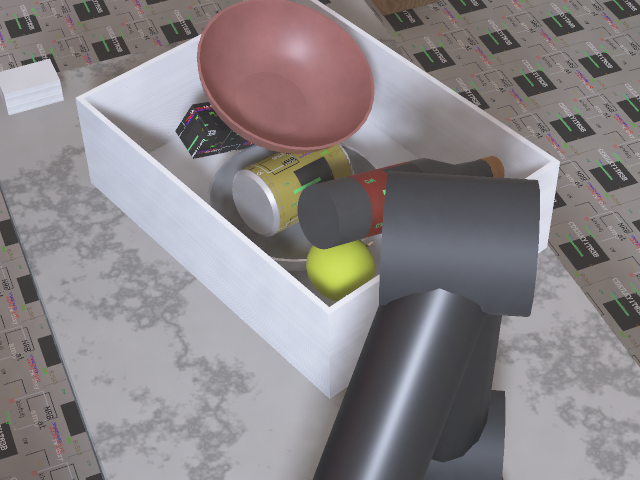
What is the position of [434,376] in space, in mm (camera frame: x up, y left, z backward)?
(-88, -73, -853)

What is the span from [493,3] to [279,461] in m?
2.011

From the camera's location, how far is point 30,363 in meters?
2.297

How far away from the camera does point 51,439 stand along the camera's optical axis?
7.161 feet

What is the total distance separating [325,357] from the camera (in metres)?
1.212

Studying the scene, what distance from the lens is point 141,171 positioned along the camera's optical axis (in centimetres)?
133.7

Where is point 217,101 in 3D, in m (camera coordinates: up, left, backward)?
(0.141, 0.105, -1.357)

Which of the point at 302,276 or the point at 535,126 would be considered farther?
the point at 535,126

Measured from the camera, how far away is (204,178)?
1.462 m

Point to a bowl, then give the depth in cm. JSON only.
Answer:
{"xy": [284, 76], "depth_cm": 141.9}

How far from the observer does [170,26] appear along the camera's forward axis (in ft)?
9.768

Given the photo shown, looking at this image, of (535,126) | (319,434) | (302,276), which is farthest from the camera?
(535,126)

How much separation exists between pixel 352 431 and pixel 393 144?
679 millimetres

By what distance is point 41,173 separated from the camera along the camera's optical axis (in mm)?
1476

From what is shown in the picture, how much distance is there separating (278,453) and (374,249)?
0.271 metres

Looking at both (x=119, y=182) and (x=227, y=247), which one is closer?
(x=227, y=247)

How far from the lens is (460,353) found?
0.859 meters

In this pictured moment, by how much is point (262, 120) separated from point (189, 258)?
163 mm
